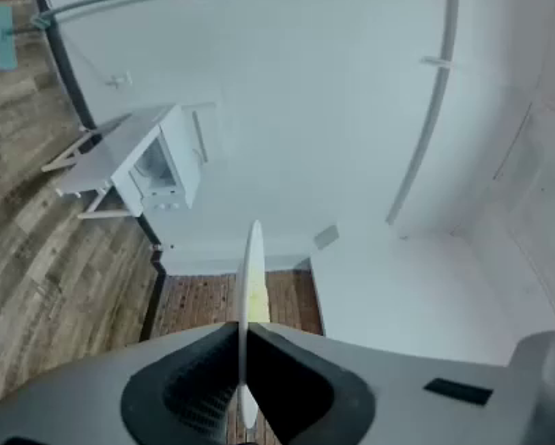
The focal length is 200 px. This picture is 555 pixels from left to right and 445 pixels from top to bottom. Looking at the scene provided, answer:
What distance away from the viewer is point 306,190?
1412mm

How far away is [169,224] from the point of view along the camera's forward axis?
4.869ft

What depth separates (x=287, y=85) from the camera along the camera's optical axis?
0.915m

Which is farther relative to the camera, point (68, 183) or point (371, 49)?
point (371, 49)

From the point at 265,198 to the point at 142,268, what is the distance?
1.165 m

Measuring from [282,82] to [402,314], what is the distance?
1.681m

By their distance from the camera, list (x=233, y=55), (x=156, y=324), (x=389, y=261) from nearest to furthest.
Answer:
(x=233, y=55), (x=156, y=324), (x=389, y=261)

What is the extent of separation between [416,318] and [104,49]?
252.0 centimetres

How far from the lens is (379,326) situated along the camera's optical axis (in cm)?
132.8

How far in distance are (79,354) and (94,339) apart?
14.2 cm

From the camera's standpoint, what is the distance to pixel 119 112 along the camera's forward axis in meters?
0.834

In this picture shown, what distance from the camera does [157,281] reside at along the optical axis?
1631mm

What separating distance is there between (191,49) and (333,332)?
180.8cm

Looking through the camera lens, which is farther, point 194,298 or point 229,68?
point 194,298

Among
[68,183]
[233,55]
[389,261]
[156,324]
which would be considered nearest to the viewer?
[68,183]

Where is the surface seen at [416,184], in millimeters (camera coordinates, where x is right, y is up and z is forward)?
(1023, 269, 1406)

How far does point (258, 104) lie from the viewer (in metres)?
0.963

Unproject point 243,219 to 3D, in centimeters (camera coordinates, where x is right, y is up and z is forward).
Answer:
(-25.6, 2.6, 154.0)

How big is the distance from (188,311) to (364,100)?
1.871 metres

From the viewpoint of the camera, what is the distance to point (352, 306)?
4.716 feet

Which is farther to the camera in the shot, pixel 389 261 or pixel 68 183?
pixel 389 261

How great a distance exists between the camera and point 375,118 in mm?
1085

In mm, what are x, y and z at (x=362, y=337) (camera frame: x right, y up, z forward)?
(594, -768, 1280)
